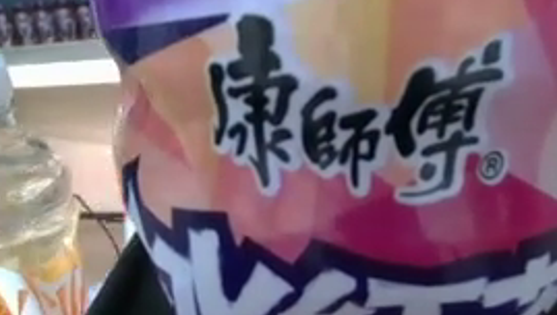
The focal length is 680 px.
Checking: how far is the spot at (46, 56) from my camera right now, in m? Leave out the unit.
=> 0.611
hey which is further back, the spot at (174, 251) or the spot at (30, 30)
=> spot at (30, 30)
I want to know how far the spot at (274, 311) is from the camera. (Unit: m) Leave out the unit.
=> 0.068
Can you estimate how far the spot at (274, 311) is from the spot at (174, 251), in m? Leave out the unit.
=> 0.012
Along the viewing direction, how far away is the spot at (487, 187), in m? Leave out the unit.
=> 0.062
